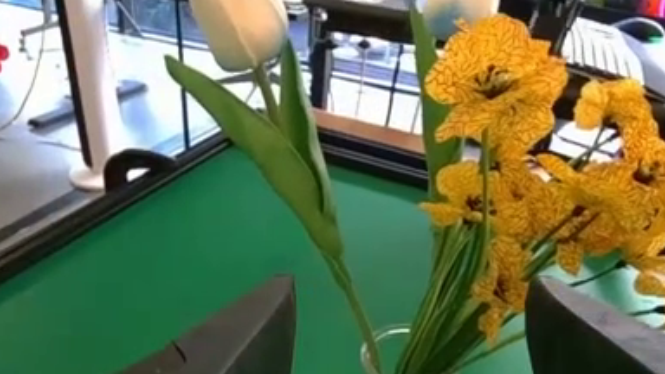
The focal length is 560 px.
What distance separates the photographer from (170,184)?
70.0 cm

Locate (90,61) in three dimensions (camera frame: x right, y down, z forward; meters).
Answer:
(-0.953, -0.495, 2.263)

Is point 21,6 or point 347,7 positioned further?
point 21,6

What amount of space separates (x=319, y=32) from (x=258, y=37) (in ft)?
3.30

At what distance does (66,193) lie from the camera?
2.43m

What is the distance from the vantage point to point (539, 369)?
0.301ft

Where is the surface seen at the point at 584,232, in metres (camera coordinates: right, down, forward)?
(0.083, 0.015, 0.181)

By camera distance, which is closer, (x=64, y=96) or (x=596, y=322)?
(x=596, y=322)

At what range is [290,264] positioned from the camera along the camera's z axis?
574 millimetres

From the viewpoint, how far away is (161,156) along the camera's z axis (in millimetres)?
706

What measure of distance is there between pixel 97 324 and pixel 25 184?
2.29 m

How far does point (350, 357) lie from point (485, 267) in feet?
0.97

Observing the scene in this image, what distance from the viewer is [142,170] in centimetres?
70.5

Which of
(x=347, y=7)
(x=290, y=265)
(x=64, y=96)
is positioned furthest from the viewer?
(x=64, y=96)

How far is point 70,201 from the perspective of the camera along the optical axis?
2366mm

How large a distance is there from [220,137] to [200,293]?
0.33m

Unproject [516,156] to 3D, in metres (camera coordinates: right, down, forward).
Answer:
(0.063, -0.010, 0.189)

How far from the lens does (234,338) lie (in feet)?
0.26

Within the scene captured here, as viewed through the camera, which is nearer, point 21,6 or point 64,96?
point 64,96

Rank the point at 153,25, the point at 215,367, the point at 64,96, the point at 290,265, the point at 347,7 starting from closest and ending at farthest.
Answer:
the point at 215,367 → the point at 290,265 → the point at 347,7 → the point at 64,96 → the point at 153,25

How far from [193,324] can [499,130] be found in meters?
0.38

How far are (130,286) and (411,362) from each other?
360 millimetres

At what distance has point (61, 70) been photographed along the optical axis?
3.66 metres
